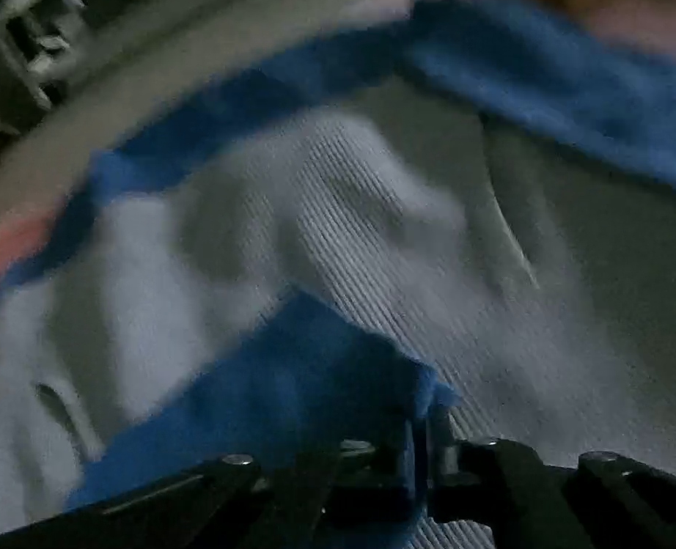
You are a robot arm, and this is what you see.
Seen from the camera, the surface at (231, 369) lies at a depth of 20.4 centimetres.
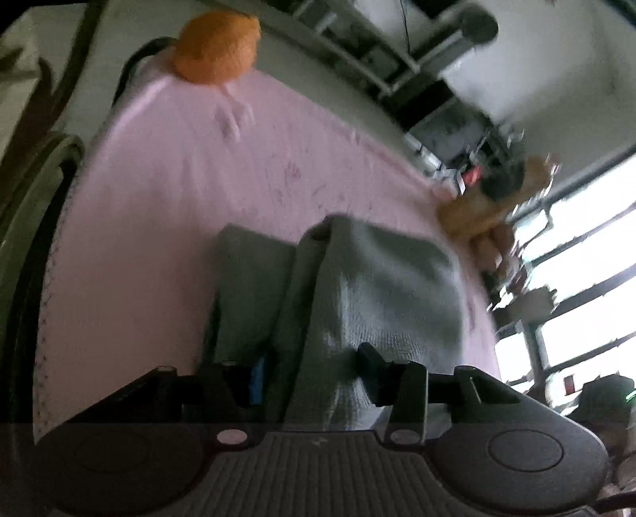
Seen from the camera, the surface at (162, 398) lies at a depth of 7.2 centimetres.
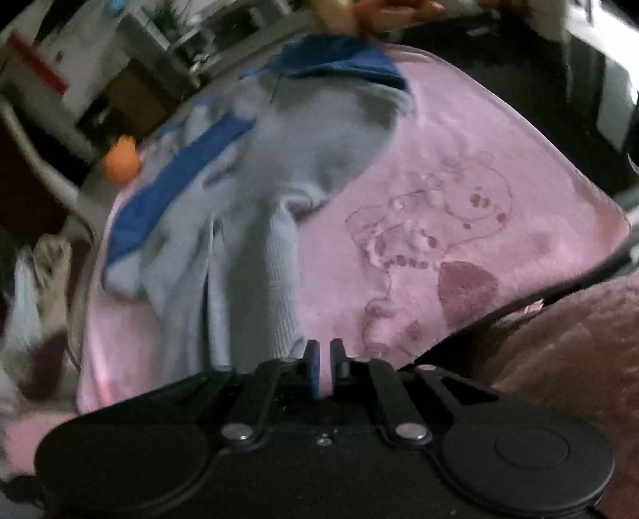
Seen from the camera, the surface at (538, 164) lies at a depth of 20.7 centimetres.
